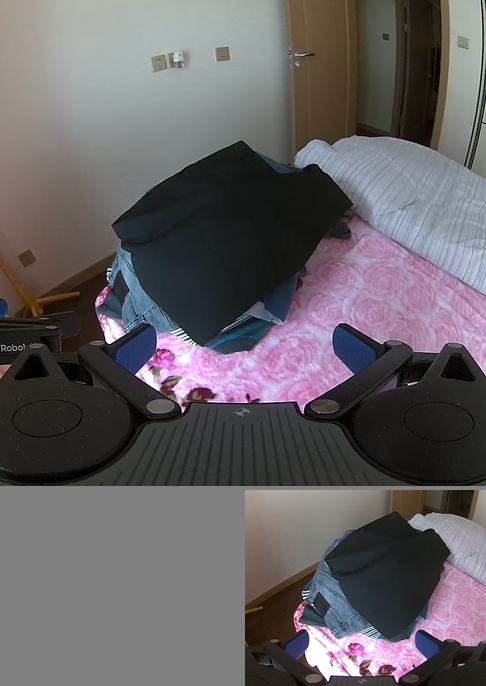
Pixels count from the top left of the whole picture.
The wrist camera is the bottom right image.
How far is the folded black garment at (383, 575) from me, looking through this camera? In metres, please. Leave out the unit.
0.449
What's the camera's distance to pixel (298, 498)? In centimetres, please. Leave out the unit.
112.6
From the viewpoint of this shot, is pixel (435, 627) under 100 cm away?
yes
